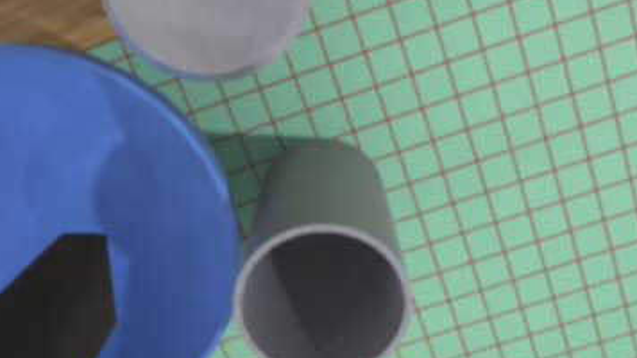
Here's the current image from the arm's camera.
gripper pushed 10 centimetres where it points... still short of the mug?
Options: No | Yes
Yes

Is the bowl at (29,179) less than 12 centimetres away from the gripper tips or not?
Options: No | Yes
No

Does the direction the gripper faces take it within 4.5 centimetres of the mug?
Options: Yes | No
No

